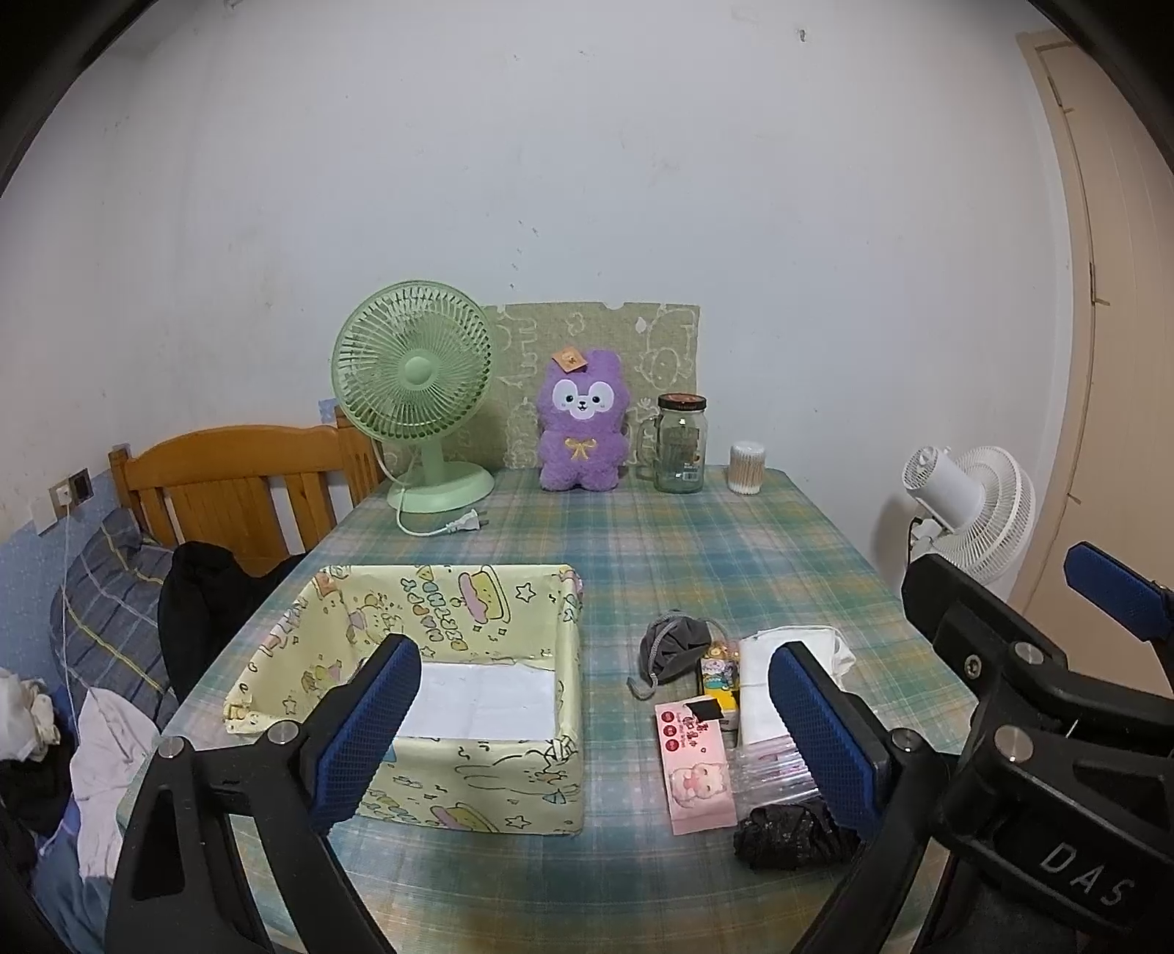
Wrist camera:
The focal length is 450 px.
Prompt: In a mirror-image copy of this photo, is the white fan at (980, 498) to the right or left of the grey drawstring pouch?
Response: left

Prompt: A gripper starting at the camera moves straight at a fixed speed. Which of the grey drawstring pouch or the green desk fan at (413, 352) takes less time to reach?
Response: the grey drawstring pouch

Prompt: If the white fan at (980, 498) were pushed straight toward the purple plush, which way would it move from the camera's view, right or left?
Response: left

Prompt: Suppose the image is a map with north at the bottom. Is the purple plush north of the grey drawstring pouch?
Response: no

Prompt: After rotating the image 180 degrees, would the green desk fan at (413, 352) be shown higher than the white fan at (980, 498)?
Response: no

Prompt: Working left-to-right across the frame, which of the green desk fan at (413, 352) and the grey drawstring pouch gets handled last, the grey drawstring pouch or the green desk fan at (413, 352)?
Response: the grey drawstring pouch

